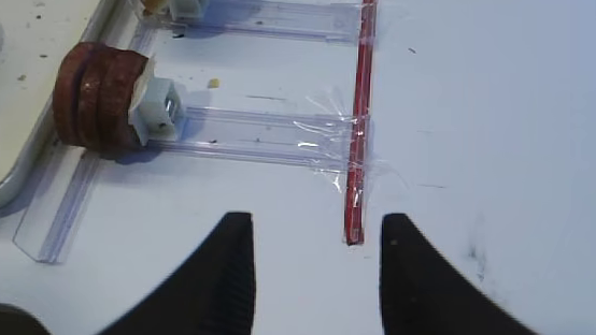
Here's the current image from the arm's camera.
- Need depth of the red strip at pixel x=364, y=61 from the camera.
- 381 millimetres
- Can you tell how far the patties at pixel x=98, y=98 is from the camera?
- 293 millimetres
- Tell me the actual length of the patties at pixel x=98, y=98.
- 63 millimetres
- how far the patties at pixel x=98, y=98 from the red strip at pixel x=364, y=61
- 181 millimetres
